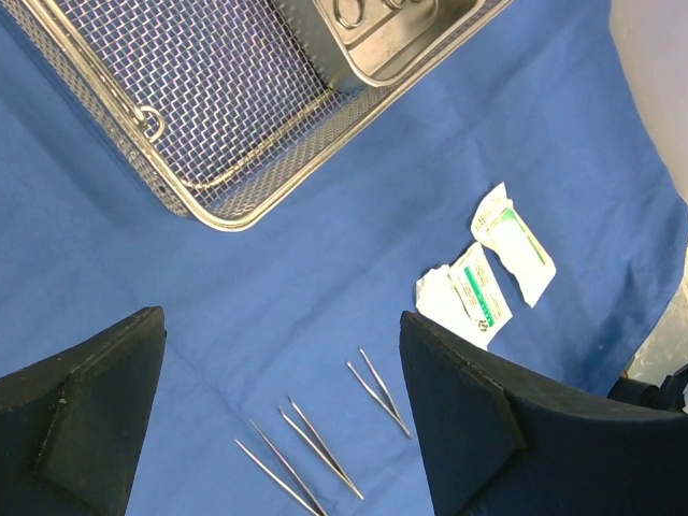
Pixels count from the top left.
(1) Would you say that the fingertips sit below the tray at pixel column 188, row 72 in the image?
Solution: yes
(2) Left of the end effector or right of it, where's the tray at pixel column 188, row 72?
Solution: left
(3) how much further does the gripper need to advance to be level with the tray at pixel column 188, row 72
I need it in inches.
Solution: 7.9
